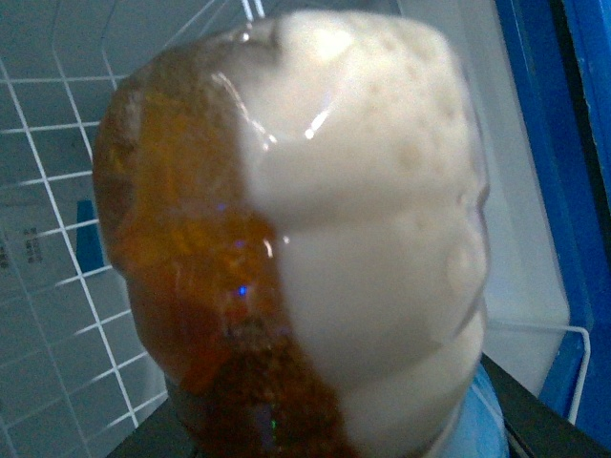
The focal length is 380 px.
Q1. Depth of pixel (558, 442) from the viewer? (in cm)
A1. 6.1 cm.

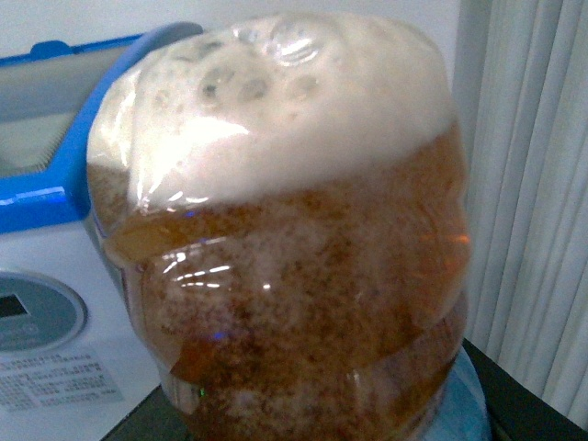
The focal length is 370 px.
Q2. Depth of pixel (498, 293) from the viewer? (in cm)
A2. 62.0 cm.

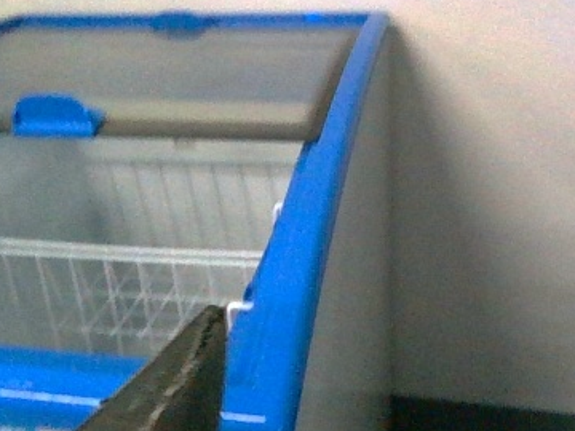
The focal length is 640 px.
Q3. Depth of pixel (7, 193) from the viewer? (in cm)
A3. 71.2 cm.

